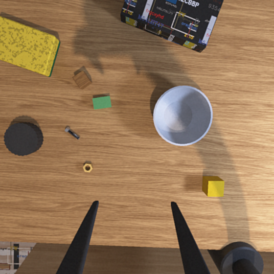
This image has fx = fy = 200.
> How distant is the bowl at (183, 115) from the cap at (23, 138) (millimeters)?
293 mm
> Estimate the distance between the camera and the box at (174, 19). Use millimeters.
336 mm
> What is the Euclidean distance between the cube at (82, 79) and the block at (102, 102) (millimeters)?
51 mm
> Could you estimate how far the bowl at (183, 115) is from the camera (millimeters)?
381 mm
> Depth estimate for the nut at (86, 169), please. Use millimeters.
386 mm
